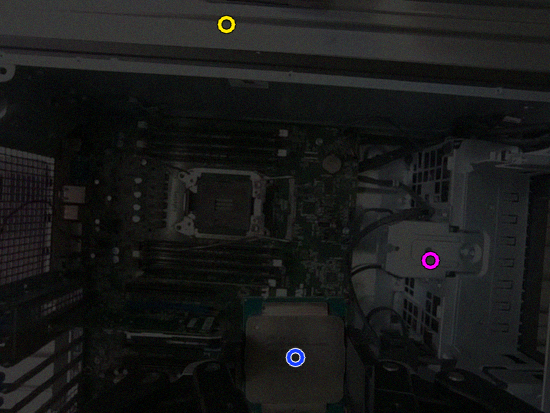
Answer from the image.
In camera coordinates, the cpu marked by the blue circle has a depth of 14.6 cm.
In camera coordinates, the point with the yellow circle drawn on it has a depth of 39.2 cm.
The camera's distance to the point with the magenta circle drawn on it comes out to 29.4 cm.
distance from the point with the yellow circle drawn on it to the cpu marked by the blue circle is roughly 37.8 cm
